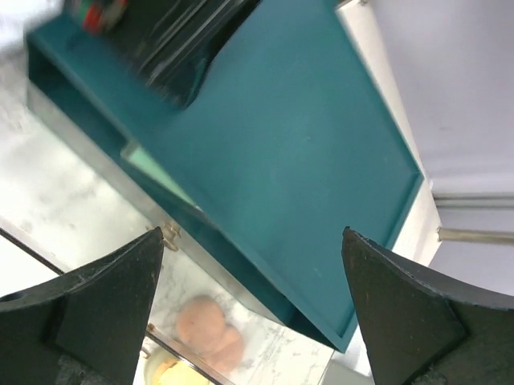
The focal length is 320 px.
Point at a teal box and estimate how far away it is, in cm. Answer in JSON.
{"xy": [290, 152], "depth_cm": 25.6}
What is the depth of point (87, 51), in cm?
16.6
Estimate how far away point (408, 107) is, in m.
0.614
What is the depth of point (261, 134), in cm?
23.8
